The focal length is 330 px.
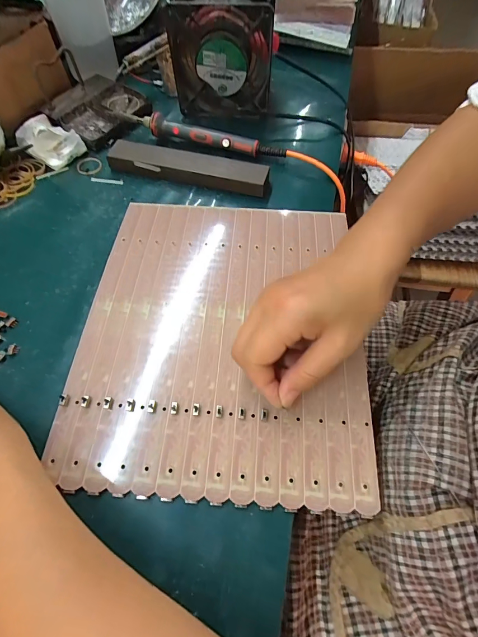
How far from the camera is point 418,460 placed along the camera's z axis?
254mm

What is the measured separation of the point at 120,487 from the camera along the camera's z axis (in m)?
0.229

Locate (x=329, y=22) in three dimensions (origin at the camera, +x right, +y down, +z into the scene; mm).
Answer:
(139, -456, 501)

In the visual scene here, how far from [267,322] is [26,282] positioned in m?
0.256

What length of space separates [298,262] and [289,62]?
0.313 metres

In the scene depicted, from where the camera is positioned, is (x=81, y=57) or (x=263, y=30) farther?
(x=81, y=57)

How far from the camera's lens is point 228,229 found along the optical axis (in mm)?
345

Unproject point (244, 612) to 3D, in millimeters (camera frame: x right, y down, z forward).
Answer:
(4, 177, 196)

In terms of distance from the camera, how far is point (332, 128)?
16.79 inches

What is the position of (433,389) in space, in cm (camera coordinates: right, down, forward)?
(16.7, 6.1, 27.9)

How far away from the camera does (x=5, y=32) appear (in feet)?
1.281

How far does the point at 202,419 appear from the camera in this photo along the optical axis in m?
0.248

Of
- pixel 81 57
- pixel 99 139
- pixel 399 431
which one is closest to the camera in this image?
pixel 399 431

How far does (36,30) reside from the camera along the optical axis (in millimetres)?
401

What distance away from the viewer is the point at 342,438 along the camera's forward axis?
24.3 cm

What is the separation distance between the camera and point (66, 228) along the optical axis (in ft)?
1.159

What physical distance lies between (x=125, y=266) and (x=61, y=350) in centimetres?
9.7

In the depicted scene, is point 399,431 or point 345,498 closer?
point 345,498

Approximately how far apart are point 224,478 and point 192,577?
0.196 feet

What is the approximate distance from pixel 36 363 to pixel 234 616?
23.5cm

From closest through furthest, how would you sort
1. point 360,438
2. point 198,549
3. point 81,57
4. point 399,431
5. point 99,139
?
point 198,549 < point 360,438 < point 399,431 < point 99,139 < point 81,57

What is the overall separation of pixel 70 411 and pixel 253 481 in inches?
5.85

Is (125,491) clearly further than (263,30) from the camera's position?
No
